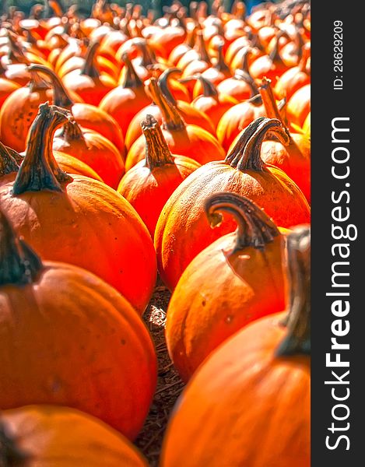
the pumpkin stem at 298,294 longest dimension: 0.133 m
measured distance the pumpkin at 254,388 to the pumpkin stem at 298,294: 0.108 m
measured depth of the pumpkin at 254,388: 1.025 m
